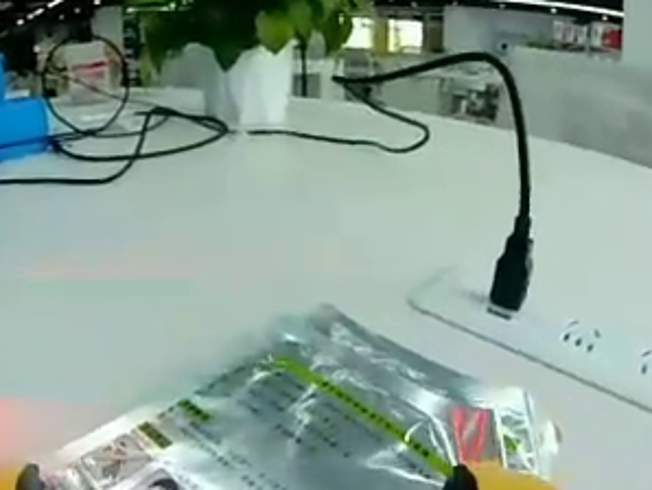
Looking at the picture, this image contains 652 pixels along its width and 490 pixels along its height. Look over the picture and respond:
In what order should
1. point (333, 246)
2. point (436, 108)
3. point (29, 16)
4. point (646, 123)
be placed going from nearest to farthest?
1. point (333, 246)
2. point (646, 123)
3. point (436, 108)
4. point (29, 16)

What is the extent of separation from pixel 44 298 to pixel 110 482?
13.2cm

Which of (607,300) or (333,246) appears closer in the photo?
(607,300)

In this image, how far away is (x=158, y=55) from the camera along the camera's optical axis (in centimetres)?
61.7

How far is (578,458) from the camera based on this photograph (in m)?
0.130

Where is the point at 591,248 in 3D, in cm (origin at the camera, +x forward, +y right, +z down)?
(29.0, 18.9, 0.1)

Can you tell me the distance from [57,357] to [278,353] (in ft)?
0.306

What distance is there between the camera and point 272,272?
24.4cm

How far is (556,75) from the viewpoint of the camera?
739mm

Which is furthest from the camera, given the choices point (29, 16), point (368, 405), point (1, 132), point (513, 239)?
point (29, 16)

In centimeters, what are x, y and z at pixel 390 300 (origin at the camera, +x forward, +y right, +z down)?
(22.2, 3.1, 2.7)

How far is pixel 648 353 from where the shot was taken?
181 mm

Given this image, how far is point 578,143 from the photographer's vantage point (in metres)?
0.718

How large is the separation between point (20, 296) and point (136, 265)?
69mm

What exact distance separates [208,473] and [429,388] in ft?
0.275

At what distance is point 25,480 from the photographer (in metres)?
0.078

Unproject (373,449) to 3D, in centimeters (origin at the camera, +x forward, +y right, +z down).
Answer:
(13.4, 1.6, 6.3)

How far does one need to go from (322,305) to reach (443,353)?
0.061 metres

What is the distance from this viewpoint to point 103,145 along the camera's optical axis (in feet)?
1.796

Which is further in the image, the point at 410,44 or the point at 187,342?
the point at 410,44

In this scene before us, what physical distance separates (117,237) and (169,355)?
5.38 inches

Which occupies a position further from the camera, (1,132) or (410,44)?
(410,44)

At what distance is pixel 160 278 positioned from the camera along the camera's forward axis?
0.233 meters
